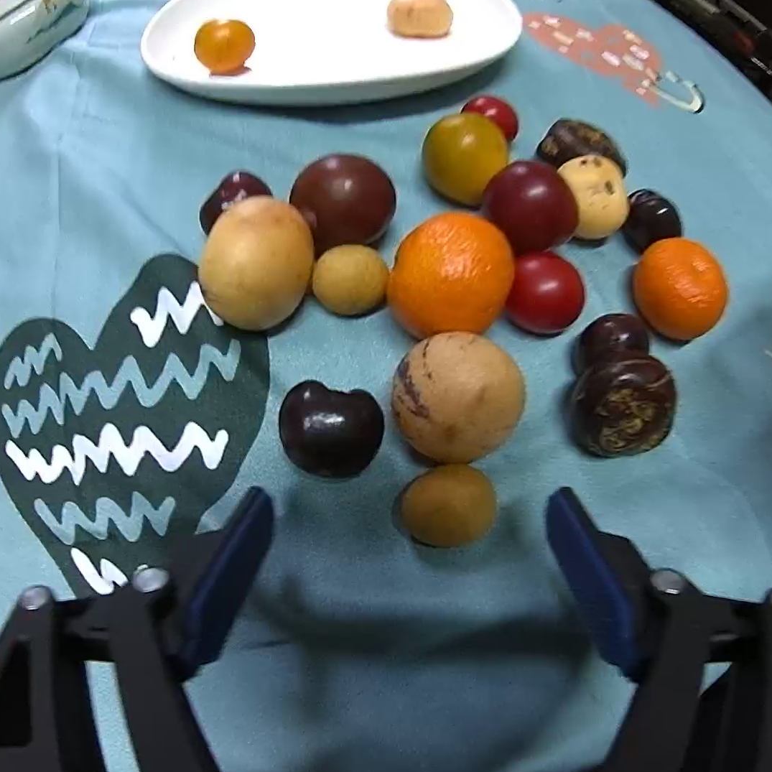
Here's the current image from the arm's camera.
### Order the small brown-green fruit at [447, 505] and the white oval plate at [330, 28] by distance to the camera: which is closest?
The small brown-green fruit

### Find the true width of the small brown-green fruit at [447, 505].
3 centimeters

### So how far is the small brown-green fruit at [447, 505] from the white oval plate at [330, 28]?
30 centimeters

